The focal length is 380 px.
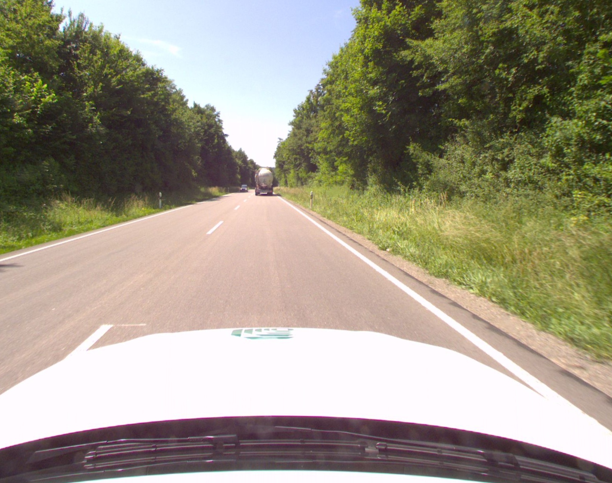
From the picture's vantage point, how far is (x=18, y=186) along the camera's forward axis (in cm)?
1504

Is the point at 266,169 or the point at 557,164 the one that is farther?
the point at 266,169

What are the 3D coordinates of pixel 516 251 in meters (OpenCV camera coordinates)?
(3.33, 0.11, 6.80)

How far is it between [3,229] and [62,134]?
1087cm

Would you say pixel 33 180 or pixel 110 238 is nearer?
pixel 110 238

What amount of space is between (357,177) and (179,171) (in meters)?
26.0

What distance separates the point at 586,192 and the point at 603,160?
770 millimetres

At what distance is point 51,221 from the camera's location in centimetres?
1267

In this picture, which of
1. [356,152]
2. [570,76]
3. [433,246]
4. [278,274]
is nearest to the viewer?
[278,274]

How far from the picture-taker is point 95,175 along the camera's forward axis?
2314 centimetres

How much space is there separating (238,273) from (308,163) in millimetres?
50832

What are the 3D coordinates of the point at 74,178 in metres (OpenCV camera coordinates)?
(-13.08, -3.43, 19.95)

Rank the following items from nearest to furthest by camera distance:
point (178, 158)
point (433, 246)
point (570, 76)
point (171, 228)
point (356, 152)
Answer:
point (433, 246) < point (570, 76) < point (171, 228) < point (356, 152) < point (178, 158)

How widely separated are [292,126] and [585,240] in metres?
56.8

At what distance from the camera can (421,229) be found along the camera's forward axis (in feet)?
32.2

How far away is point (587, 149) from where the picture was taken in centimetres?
1003

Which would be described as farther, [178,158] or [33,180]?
[178,158]

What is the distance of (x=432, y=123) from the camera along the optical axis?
1749 centimetres

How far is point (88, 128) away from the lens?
75.2ft

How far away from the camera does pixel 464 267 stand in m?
7.34

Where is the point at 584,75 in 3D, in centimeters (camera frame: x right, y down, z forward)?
(649, -392, 954)

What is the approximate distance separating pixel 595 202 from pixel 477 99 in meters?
7.25

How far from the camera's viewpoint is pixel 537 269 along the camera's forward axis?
19.5 ft
